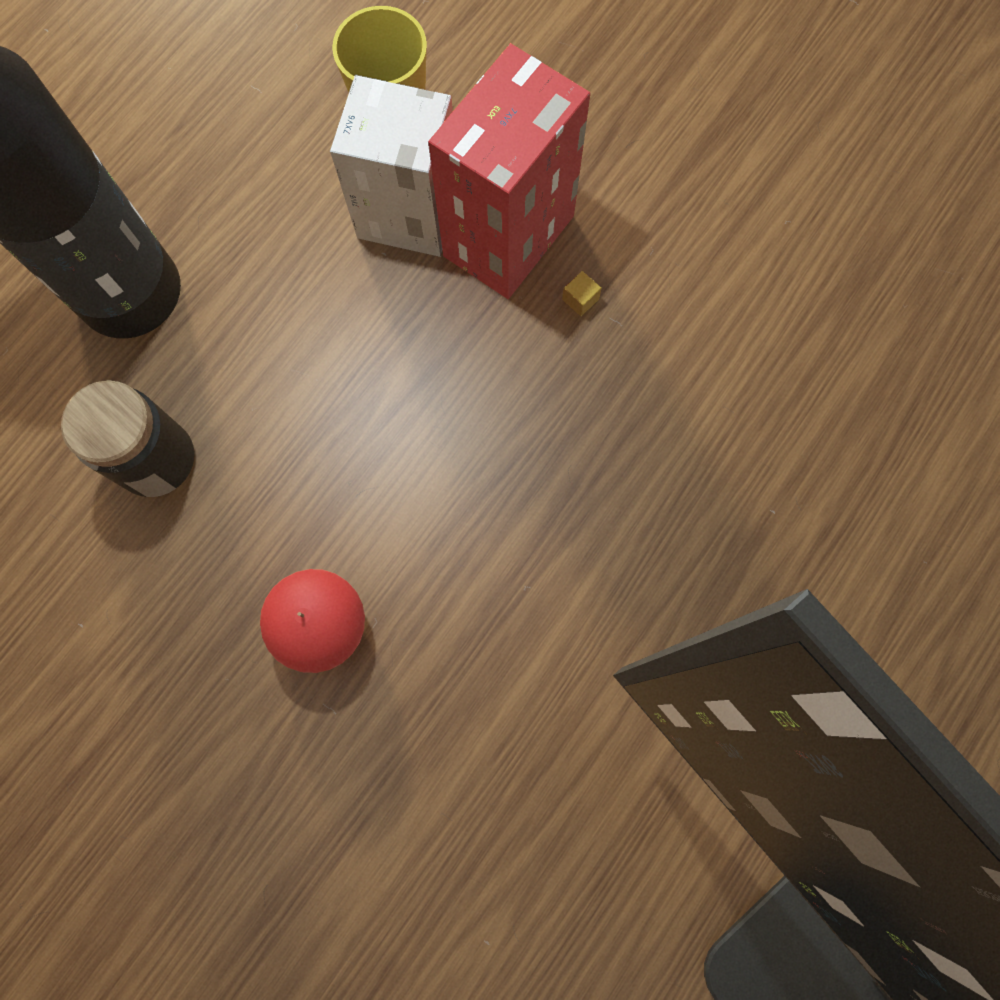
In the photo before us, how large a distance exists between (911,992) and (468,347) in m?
0.52

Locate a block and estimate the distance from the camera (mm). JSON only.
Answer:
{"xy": [581, 293], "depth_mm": 728}

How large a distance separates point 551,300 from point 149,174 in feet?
1.19

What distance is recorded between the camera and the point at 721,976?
2.040ft

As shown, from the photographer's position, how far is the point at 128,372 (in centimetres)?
73.8

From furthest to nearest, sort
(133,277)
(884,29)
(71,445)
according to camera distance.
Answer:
(884,29), (133,277), (71,445)

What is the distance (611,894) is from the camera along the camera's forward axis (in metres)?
0.64

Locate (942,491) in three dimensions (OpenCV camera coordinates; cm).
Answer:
(34.6, -0.7, 71.0)

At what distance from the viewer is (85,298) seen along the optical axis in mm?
673

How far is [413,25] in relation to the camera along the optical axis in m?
0.69

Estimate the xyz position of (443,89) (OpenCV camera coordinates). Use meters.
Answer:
(-0.050, -0.360, 0.797)

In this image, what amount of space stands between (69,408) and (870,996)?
0.68 m

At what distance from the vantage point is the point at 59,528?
70.8cm

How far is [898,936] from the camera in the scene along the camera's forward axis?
1.245 ft

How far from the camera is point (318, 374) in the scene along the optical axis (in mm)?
736

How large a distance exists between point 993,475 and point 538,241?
403 mm

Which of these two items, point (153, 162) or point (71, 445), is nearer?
point (71, 445)

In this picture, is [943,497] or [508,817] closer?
[508,817]
